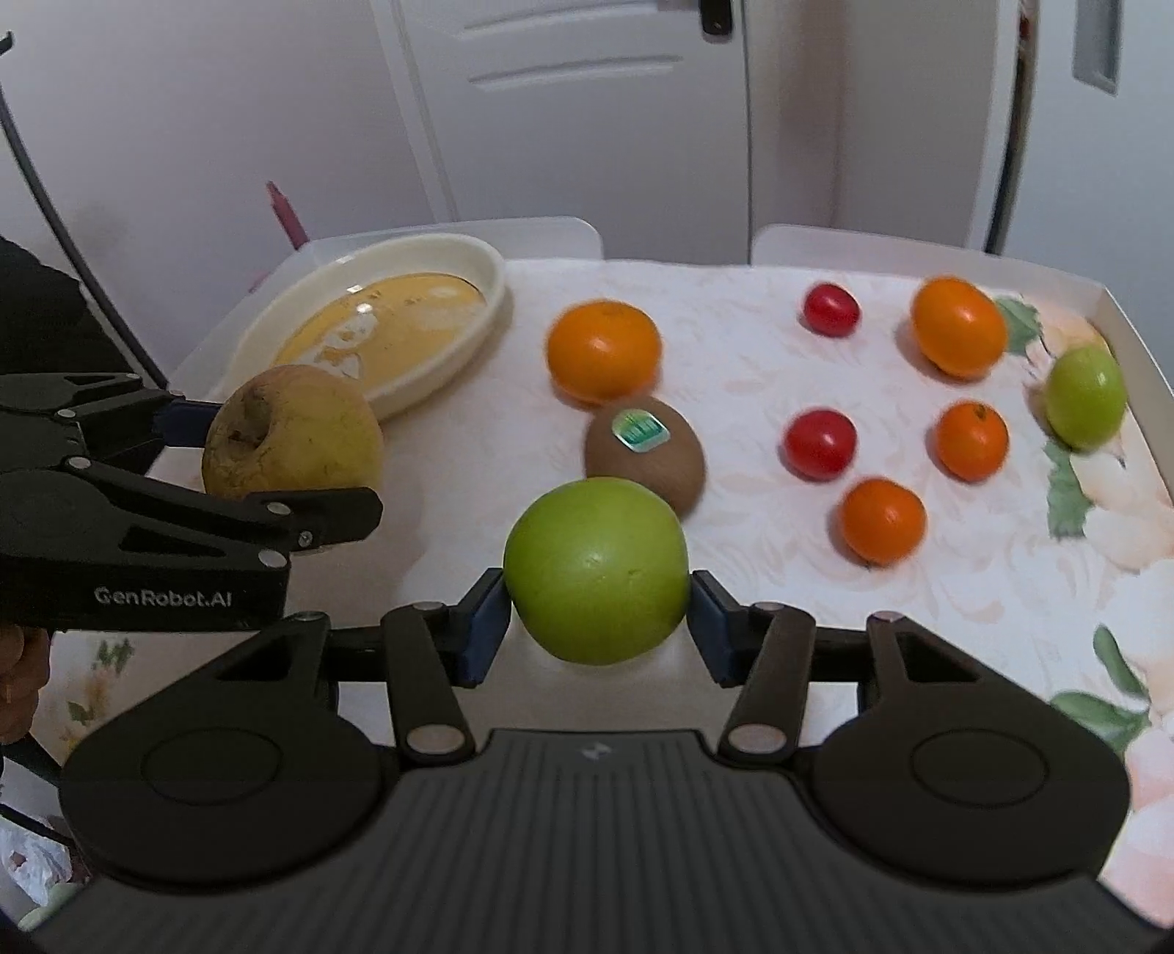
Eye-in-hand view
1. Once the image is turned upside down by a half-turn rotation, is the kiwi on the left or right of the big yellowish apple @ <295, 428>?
left
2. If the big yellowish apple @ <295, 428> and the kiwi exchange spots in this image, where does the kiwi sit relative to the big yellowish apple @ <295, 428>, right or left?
left
